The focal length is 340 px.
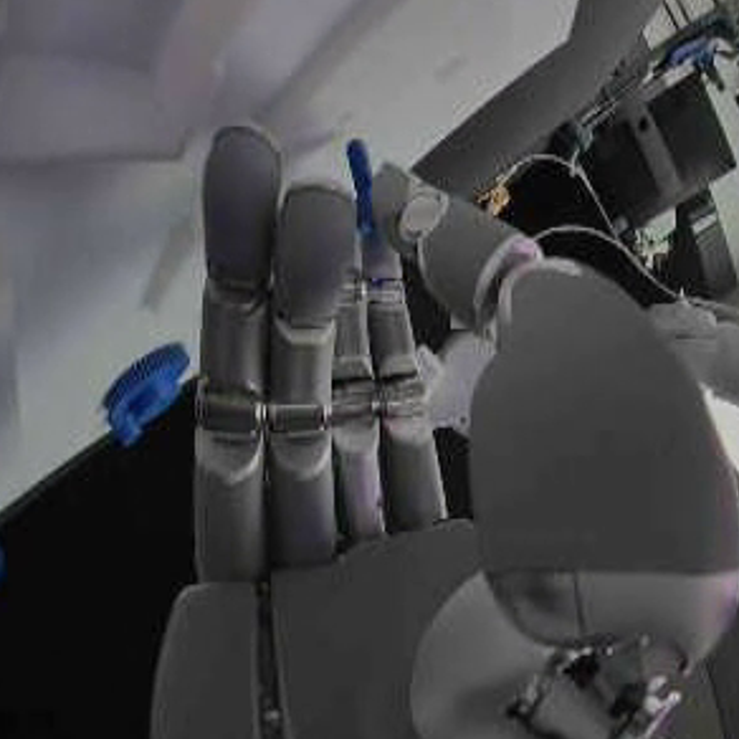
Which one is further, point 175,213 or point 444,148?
point 444,148

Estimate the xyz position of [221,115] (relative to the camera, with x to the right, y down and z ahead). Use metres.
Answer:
(-0.046, -0.056, 0.084)

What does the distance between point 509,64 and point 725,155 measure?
1144 mm

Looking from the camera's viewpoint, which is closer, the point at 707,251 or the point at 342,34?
the point at 342,34

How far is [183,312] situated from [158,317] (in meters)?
0.021

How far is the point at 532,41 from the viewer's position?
14.1 cm

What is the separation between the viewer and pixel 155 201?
9.6 cm

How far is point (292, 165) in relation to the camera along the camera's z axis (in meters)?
0.132

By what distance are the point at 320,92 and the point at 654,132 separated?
1161mm

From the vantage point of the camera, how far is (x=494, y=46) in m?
0.129

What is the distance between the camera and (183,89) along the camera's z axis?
0.222ft

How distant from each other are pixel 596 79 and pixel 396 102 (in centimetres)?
40.3

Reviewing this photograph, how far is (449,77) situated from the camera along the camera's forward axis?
0.136 m

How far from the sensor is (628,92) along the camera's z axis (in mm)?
694

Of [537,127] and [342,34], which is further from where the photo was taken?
[537,127]

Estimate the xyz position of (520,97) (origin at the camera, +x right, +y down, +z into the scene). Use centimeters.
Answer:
(12.4, -19.0, 23.5)

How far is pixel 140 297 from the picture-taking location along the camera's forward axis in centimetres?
13.7

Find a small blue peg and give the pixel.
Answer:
(363, 188)
